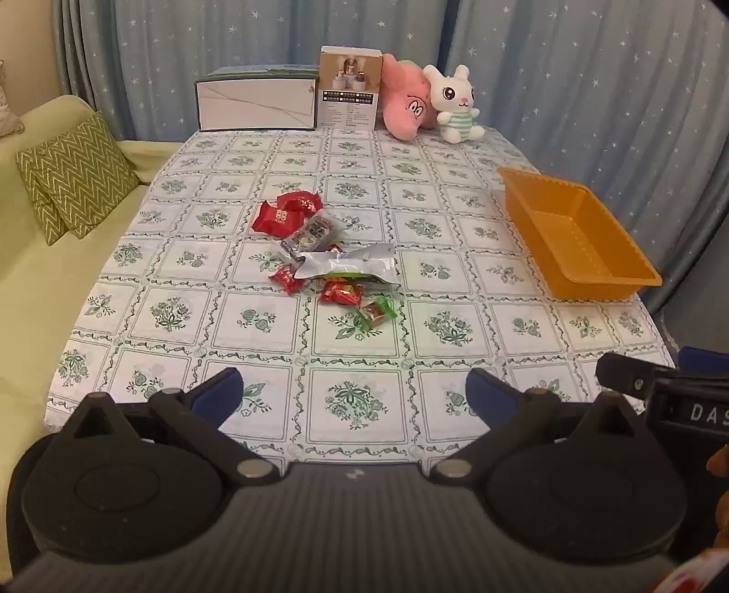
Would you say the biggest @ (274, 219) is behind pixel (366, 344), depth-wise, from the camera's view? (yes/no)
Yes.
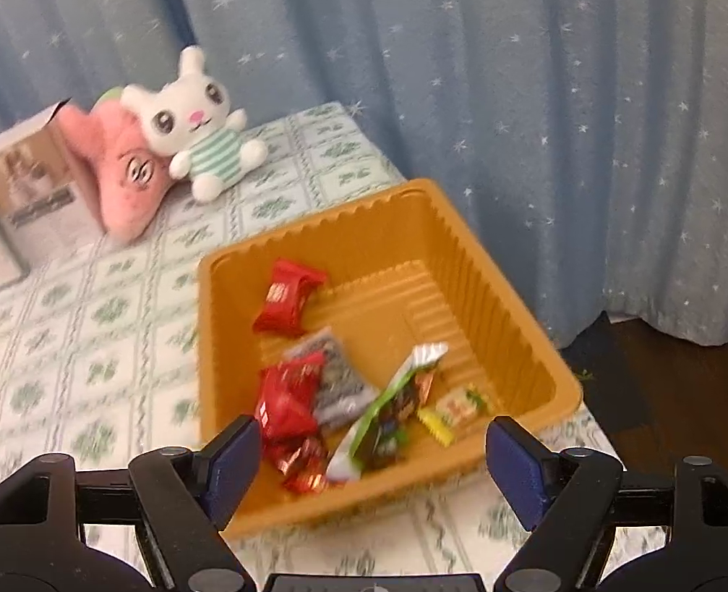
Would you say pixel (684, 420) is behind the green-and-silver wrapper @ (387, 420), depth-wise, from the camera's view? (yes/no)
Yes.
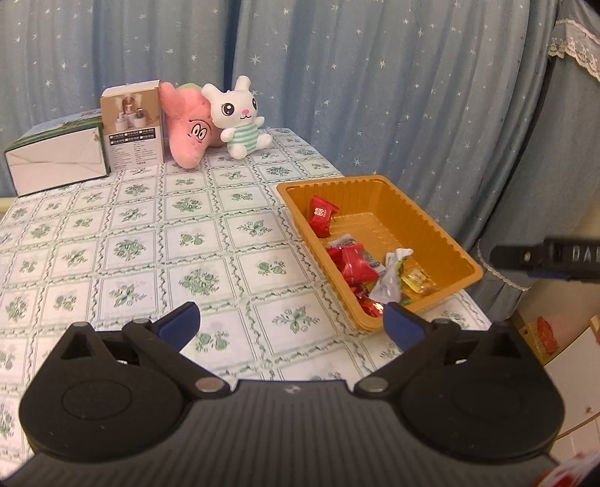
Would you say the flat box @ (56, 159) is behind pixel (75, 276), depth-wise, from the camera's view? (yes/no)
Yes.
